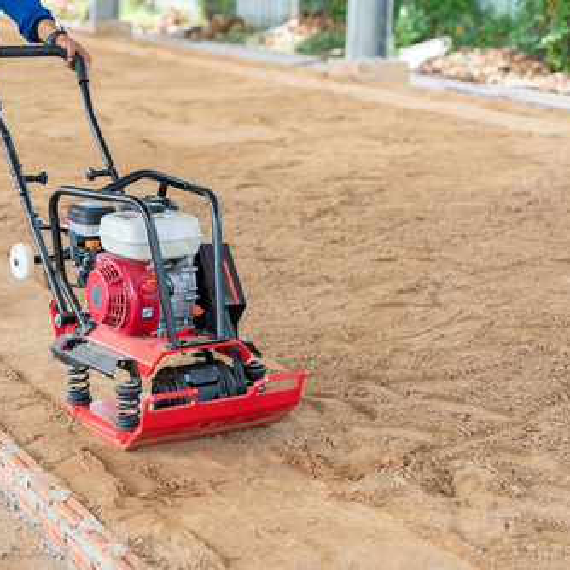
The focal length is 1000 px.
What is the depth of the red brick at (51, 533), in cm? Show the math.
Edge pixels: (41, 514), (64, 543)
True size ≈ 11.4 cm
Apparent size = √((64 - 41)² + (543 - 514)²) = 37 px
Distance = focal length · true size / apparent size = 1000 · 11.4 / 37 = 308.1 cm
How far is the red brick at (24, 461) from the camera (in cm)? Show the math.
Edge pixels: (5, 462), (38, 464)
True size ≈ 11.4 cm
Apparent size = √((38 - 5)² + (464 - 462)²) = 33 px
Distance = focal length · true size / apparent size = 1000 · 11.4 / 33 = 345.5 cm
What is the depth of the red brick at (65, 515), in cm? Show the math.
Edge pixels: (54, 501), (77, 527)
True size ≈ 10.6 cm
Apparent size = √((77 - 54)² + (527 - 501)²) = 35 px
Distance = focal length · true size / apparent size = 1000 · 10.6 / 35 = 302.9 cm
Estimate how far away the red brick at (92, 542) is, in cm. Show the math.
Edge pixels: (77, 542), (106, 542)
True size ≈ 8.3 cm
Apparent size = 106 - 77 = 29 px
Distance = focal length · true size / apparent size = 1000 · 8.3 / 29 = 286.2 cm
